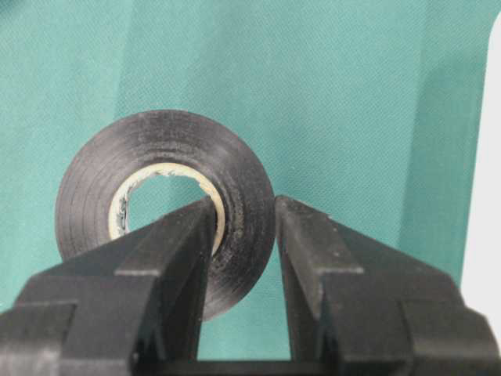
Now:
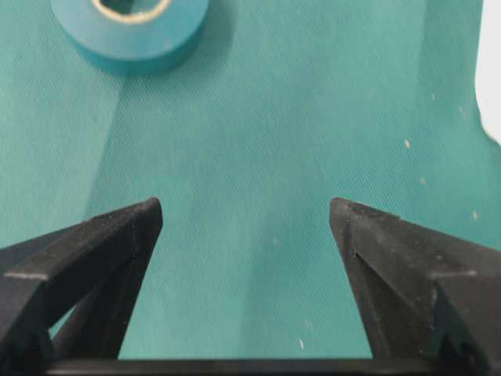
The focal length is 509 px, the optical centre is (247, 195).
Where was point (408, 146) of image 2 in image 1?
out of view
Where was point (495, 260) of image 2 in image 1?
on the gripper
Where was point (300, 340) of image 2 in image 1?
out of view
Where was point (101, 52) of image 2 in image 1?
out of view
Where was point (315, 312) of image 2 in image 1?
out of view
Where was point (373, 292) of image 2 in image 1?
on the gripper
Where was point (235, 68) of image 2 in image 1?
out of view
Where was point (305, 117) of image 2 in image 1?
out of view
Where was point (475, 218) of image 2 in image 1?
out of view
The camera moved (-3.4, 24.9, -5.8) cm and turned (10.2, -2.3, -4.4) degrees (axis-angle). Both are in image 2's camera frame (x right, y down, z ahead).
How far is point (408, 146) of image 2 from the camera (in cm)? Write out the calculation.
In image 1: out of view, so can't triangulate
Depth ≈ 24.9 cm
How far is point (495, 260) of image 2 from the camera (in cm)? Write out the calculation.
In image 1: it moves with the camera, so can't triangulate
Depth ≈ 9.0 cm
